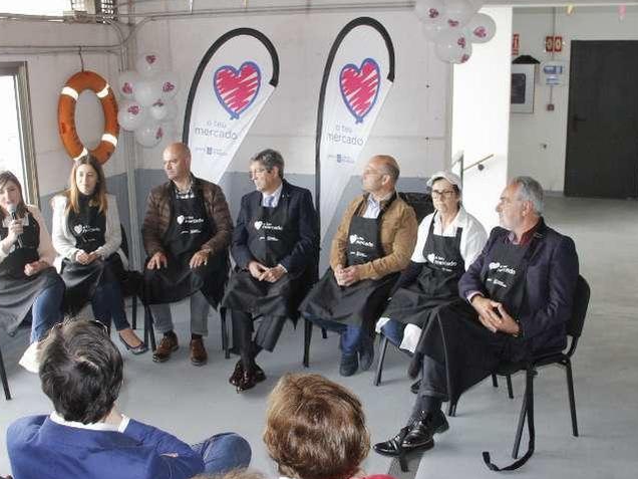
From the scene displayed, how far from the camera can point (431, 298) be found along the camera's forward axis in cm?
375

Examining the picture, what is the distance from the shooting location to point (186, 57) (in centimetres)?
549

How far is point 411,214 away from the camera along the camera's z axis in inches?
166

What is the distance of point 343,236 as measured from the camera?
4.36 metres

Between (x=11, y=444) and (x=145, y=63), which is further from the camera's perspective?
(x=145, y=63)

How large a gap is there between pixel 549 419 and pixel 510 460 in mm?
490

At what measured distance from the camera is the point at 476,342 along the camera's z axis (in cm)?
325

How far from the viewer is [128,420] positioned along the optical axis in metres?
1.96

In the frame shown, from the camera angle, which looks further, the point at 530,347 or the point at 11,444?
the point at 530,347

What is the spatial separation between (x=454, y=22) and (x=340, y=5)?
2.91 ft

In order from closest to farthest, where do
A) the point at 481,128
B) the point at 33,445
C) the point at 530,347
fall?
the point at 33,445
the point at 530,347
the point at 481,128

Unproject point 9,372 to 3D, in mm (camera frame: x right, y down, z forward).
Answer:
(-1759, 753, 4372)

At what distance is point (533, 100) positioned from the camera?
9515mm

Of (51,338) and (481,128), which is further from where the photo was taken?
(481,128)

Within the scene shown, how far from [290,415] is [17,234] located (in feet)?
9.25

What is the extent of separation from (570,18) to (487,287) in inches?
268

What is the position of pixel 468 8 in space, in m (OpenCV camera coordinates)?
(0.87, -1.33, 4.47)

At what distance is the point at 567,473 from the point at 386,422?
88 centimetres

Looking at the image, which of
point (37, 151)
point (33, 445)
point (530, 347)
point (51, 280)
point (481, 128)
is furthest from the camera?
point (481, 128)

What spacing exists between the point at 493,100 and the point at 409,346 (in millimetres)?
3685

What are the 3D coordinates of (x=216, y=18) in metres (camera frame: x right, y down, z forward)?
(-0.71, -1.53, 5.36)

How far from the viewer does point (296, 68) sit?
524 cm

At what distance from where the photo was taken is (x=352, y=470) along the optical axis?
65.9 inches
